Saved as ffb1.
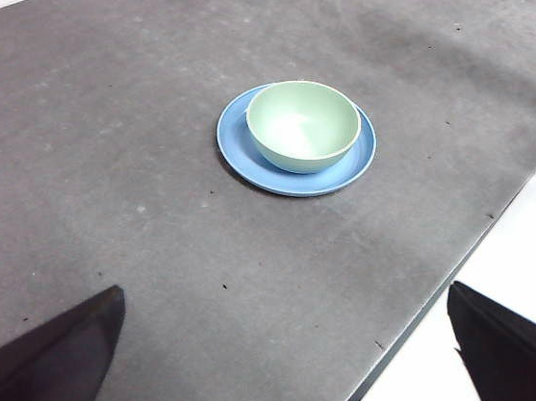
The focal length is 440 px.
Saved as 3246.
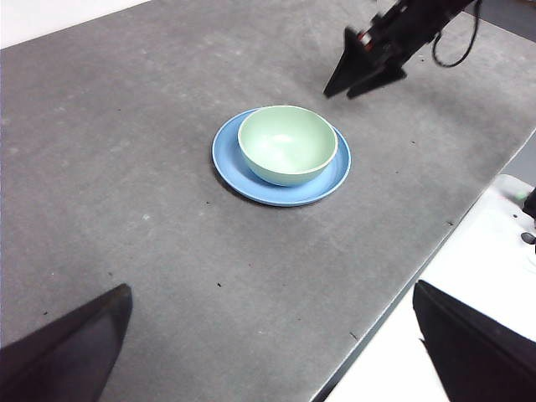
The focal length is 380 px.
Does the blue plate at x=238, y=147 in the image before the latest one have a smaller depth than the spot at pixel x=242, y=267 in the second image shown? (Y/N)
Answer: N
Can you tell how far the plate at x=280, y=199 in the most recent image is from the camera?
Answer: 51.0 centimeters
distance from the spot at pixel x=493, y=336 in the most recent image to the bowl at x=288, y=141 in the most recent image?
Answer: 50.1 centimeters
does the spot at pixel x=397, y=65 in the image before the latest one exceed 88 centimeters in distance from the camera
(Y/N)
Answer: N
